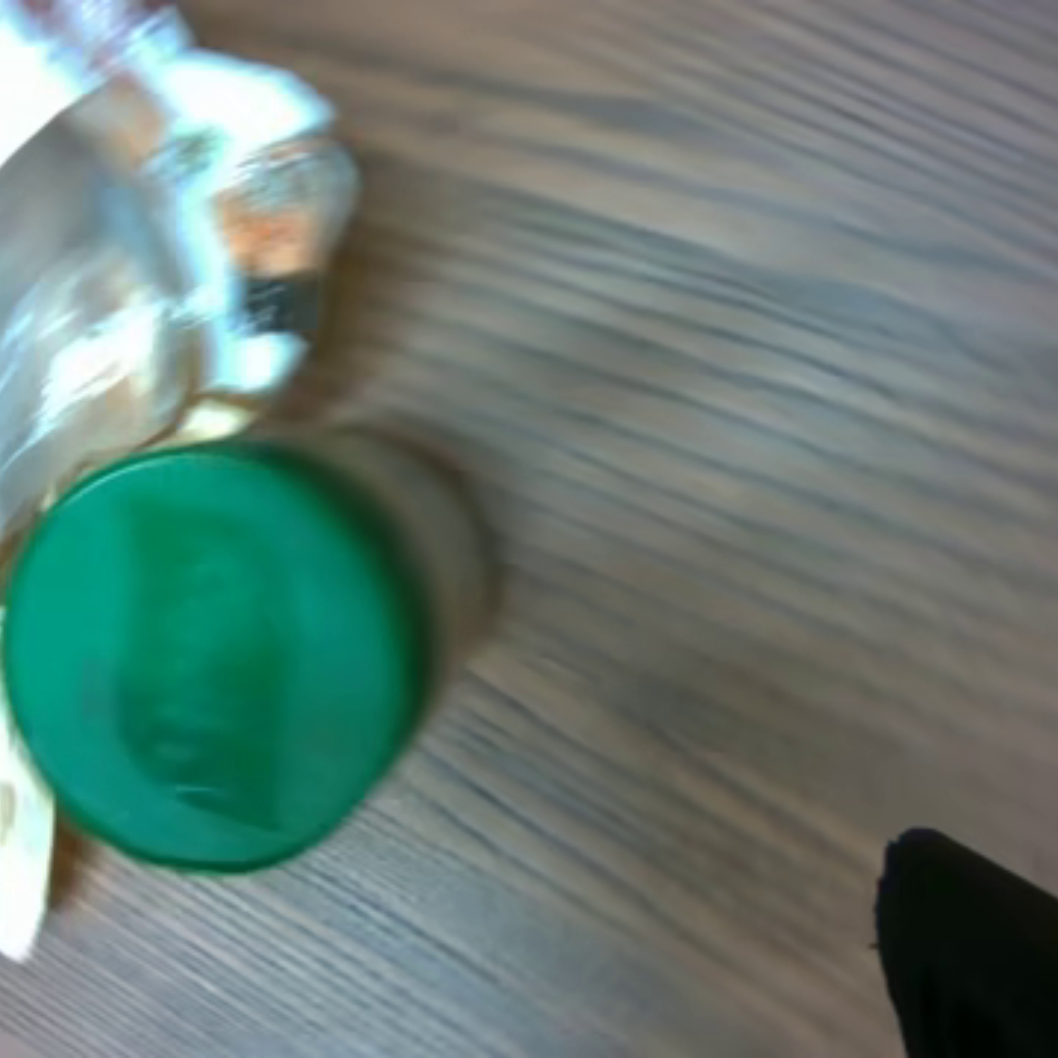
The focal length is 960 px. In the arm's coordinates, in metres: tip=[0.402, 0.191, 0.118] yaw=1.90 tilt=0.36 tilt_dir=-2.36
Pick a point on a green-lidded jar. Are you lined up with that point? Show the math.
Green-lidded jar: pixel (254, 574)
Going straight down, the gripper lands at: (541, 624)
Error right in the image ~ -0.036 m
Error up in the image ~ 0.023 m
Image right, in the arm's axes = (cos(yaw), sin(yaw)) = (cos(1.90), sin(1.90)) = (-0.323, 0.946)
Image up, in the arm's axes = (-sin(yaw), cos(yaw)) = (-0.946, -0.323)
Move = error right * image right + error up * image up = -0.036 * (-0.323, 0.946) + 0.023 * (-0.946, -0.323) = (-0.010, -0.041) m
New position = tip + move = (0.402, 0.191) + (-0.010, -0.041) = (0.392, 0.150) m
Length of the move = sqrt((-0.010)**2 + (-0.041)**2) = 0.042 m
Lined up (within 0.02 m)? 0.042 >= 0.02, so no
